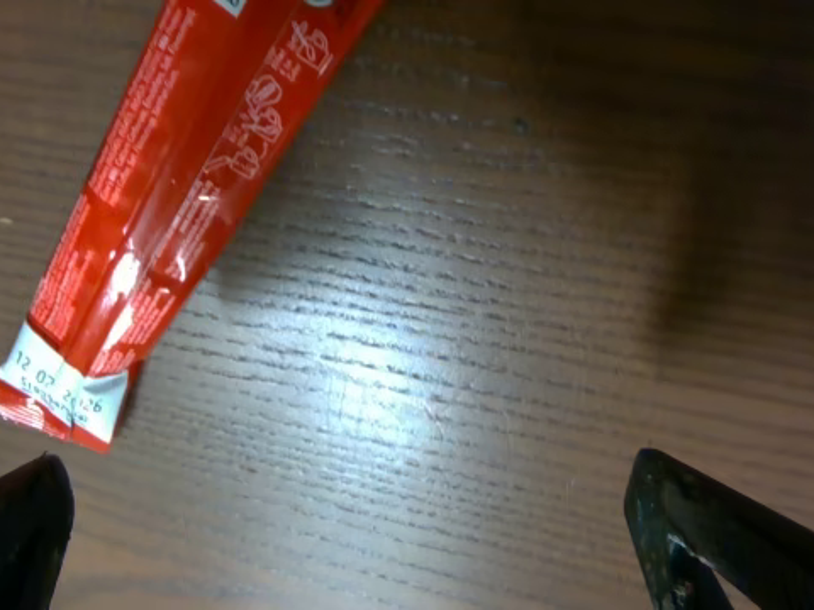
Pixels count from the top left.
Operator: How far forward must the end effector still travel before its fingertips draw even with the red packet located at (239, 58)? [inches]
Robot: 1.1
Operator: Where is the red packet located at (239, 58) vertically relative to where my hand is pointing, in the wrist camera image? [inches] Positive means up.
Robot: +2.8
